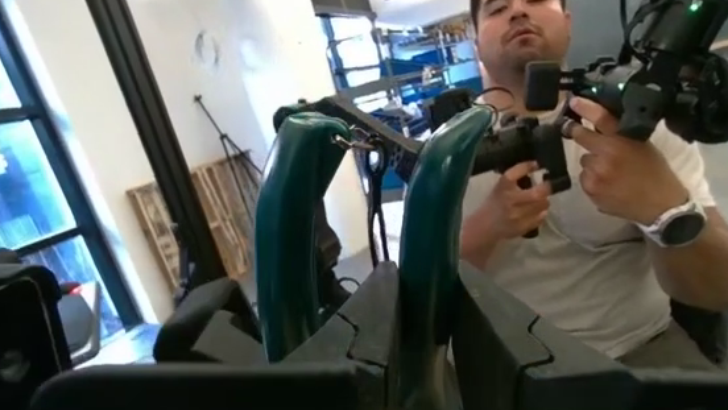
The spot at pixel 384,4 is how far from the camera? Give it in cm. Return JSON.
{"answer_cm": 551.4}
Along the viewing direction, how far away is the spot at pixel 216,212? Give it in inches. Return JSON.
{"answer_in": 138.5}
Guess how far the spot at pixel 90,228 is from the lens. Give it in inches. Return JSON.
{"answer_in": 121.2}
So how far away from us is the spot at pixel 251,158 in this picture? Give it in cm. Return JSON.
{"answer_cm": 362.3}
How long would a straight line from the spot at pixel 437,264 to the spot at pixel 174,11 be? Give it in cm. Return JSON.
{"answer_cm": 362.9}
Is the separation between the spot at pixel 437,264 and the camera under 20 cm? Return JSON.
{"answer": true}
